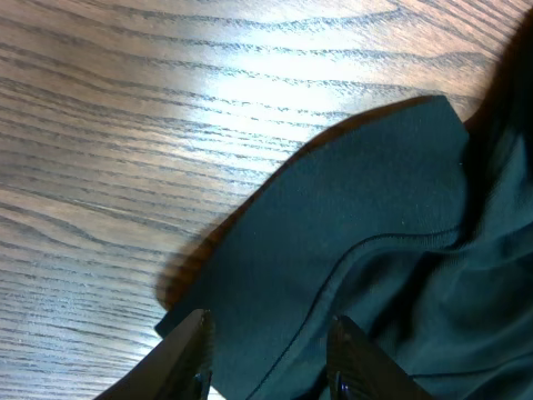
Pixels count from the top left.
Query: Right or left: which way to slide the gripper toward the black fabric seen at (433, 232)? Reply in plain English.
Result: Going by the photo, right.
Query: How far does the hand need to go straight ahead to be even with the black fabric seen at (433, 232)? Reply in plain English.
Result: I'd say 8.1 cm.
